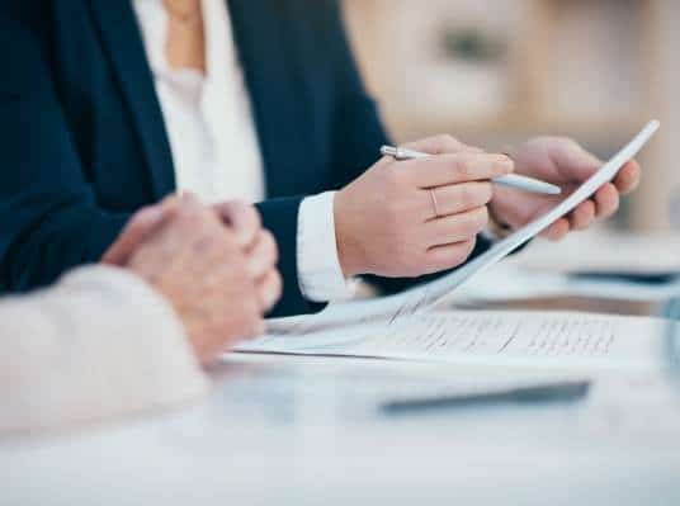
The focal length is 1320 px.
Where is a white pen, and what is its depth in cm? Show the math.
Pixel: (499, 180)
Endpoints: (381, 149), (561, 192)
Span in pixels = √((561 - 381)² + (192 - 149)²) = 185 px
True span ≈ 13.1 cm
Distance = focal length · true span / span in pixels = 1320 · 13.1 / 185 = 93.5 cm
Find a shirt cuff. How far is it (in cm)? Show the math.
Pixel: (320, 253)
Endpoints: (312, 197), (326, 301)
Span in pixels = √((326 - 312)² + (301 - 197)²) = 105 px
True span ≈ 7.4 cm
Distance = focal length · true span / span in pixels = 1320 · 7.4 / 105 = 93.0 cm
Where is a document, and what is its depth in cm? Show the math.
Pixel: (487, 341)
Endpoints: (244, 345), (662, 337)
Span in pixels = √((662 - 244)² + (345 - 337)²) = 418 px
True span ≈ 28.6 cm
Distance = focal length · true span / span in pixels = 1320 · 28.6 / 418 = 90.3 cm
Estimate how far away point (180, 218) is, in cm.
74.8
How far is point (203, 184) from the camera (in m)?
1.19
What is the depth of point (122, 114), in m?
1.11
